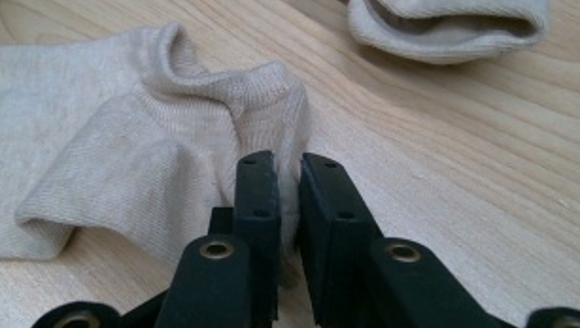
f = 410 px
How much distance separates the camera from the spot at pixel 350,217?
3.0 inches

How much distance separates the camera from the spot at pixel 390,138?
5.1 inches

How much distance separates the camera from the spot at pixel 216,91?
4.4 inches

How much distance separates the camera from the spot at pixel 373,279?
2.7 inches

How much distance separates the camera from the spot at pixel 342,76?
5.6 inches

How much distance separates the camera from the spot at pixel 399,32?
5.3 inches

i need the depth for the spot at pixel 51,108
4.5 inches

